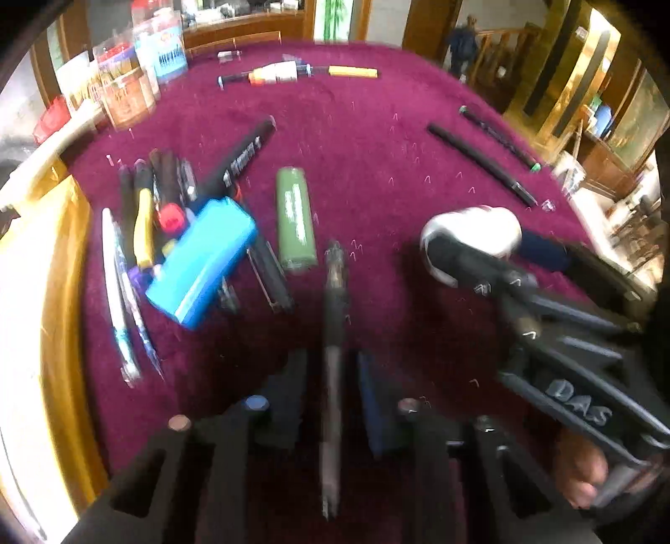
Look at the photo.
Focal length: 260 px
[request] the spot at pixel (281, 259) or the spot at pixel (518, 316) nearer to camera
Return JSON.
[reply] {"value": "spot at pixel (518, 316)"}
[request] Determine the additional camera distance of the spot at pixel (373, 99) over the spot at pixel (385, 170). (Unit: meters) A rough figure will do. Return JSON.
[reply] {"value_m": 0.07}
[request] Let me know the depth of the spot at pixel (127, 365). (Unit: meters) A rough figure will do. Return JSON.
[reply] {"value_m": 0.11}
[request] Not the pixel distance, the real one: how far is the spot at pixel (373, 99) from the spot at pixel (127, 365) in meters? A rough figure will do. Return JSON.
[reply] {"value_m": 0.37}
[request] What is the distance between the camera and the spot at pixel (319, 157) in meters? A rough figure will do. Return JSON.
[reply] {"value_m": 0.20}
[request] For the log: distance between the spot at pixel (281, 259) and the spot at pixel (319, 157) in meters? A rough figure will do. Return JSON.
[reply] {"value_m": 0.11}
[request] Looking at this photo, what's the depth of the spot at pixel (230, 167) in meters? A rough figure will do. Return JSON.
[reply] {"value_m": 0.15}
